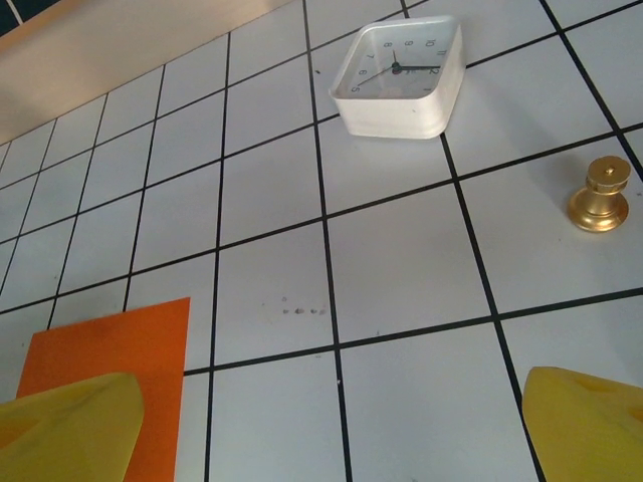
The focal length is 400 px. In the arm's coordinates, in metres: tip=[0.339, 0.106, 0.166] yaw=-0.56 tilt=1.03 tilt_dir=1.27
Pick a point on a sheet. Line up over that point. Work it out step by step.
Sheet: at (112, 351)
Spot straight below the gripper: (440, 433)
Offset right in the image ≈ -0.267 m
Offset up in the image ≈ 0.074 m
Image right, in the arm's axes = (cos(yaw), sin(yaw)) = (cos(-0.56), sin(-0.56)) = (0.847, -0.531)
Image up, in the arm's axes = (-sin(yaw), cos(yaw)) = (0.531, 0.847)
Move = offset right × image right + offset up × image up = -0.267 × (0.847, -0.531) + 0.074 × (0.531, 0.847) = (-0.187, 0.204) m
Goal = tip + move = (0.339, 0.106) + (-0.187, 0.204) = (0.152, 0.310) m
Length of the move = √((-0.187)² + 0.204²) = 0.277 m
Lined up before the move (within 0.02 m)? 0.277 ≥ 0.02, so no
